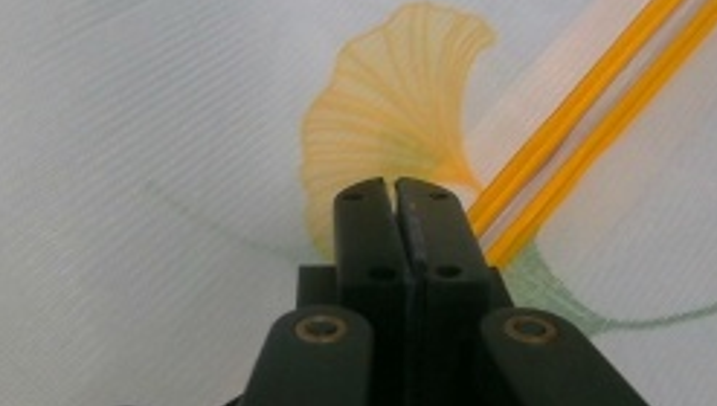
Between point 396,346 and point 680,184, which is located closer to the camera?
point 396,346

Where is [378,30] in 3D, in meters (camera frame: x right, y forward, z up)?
(0.004, 0.130, 0.034)

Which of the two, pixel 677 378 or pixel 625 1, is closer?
pixel 677 378

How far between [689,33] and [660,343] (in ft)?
0.22

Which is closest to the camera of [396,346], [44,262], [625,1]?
[396,346]

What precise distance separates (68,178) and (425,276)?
7.4 centimetres

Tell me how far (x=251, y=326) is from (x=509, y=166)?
57 millimetres

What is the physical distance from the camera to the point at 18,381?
0.10 meters

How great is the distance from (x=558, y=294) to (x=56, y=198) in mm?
93

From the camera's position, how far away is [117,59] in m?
0.12

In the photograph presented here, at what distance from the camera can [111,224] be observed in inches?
4.44

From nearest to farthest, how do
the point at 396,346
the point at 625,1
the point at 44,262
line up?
the point at 396,346
the point at 44,262
the point at 625,1

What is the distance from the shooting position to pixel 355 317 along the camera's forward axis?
7.3cm

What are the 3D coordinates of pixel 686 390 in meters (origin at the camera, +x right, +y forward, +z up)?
(0.058, 0.110, -0.033)

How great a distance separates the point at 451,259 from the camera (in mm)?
80

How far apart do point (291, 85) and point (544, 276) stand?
6.0cm

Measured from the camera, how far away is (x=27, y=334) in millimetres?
105

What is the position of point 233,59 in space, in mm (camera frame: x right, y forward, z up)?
(-25, 126, 28)

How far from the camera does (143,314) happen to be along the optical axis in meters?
0.11

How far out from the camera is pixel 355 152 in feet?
0.40

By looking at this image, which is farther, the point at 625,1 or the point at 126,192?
the point at 625,1

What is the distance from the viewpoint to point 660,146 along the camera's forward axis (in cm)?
12.5

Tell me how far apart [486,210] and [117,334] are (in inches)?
2.74
